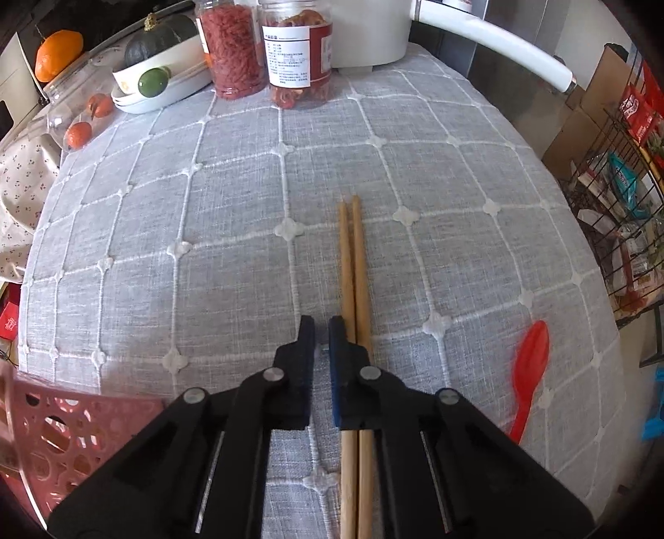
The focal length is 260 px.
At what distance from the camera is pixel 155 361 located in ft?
0.378

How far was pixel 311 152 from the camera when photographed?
17.4 cm

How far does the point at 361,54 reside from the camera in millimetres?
200

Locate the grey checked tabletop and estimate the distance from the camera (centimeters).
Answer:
(187, 232), 14.8 centimeters

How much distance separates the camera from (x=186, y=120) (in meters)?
0.202

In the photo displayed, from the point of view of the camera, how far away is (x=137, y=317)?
0.125 meters

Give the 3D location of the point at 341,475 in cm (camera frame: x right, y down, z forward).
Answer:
(1.0, 10.3, 9.0)

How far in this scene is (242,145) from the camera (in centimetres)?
18.0

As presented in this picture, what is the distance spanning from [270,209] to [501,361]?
166 millimetres

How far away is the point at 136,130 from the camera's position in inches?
8.08

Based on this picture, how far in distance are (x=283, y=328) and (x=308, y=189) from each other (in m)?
0.088

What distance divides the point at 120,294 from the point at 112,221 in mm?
69

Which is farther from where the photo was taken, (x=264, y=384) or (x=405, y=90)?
(x=405, y=90)

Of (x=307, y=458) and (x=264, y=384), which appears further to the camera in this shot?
(x=307, y=458)

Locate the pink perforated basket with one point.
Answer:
(62, 431)

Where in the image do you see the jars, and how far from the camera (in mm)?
(270,46), 143 mm

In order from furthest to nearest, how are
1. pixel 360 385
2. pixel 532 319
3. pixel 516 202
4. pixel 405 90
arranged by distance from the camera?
pixel 405 90, pixel 516 202, pixel 532 319, pixel 360 385

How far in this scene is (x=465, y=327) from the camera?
120 mm

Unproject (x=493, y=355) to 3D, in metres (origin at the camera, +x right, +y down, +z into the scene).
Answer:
(0.096, 0.053, 0.112)

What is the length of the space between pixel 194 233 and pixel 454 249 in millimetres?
162

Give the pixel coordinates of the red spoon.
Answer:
(529, 373)
